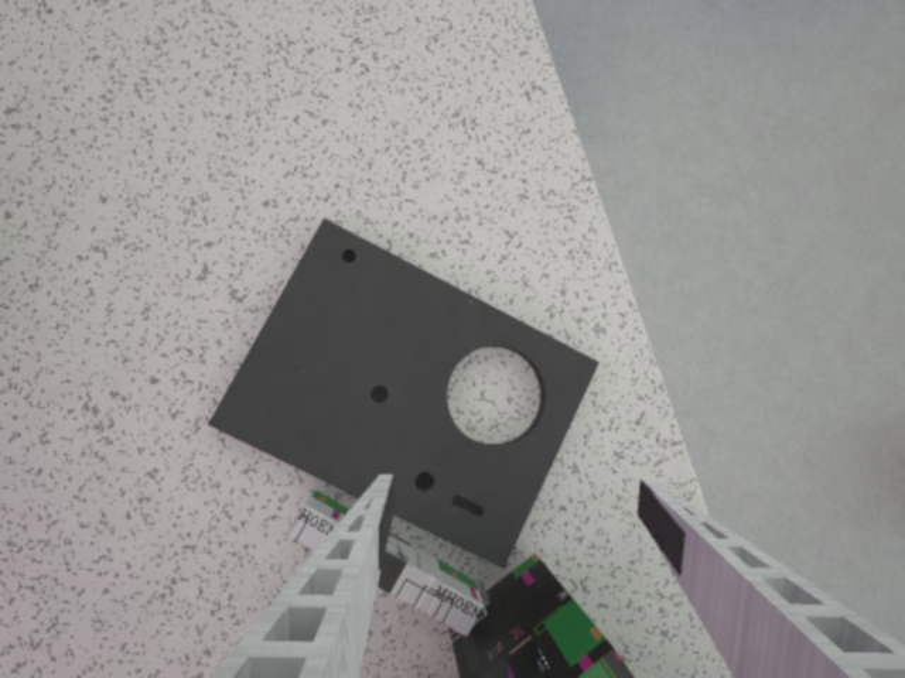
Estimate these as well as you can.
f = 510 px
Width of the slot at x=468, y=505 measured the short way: 4 millimetres
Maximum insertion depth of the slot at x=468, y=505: 4 millimetres
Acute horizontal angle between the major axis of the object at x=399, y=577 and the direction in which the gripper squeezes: 29°
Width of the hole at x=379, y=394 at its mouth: 7 millimetres
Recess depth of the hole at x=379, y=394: 5 millimetres
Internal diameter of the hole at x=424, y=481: 7 millimetres
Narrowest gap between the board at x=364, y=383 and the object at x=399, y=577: 6 millimetres
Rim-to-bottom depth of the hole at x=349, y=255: 5 millimetres
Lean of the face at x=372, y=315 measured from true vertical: 90°
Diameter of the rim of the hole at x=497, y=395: 40 millimetres
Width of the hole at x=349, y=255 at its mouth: 6 millimetres
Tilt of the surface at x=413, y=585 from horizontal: 0°
